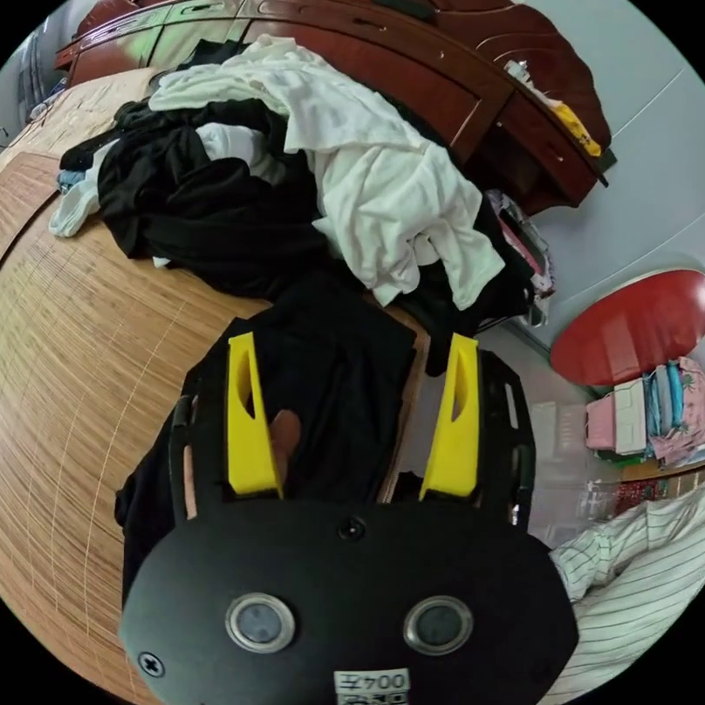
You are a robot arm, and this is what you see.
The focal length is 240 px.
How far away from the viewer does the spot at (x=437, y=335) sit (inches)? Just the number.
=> 16.8
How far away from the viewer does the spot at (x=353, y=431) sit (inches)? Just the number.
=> 12.4
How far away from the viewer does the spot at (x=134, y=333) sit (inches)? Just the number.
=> 10.4
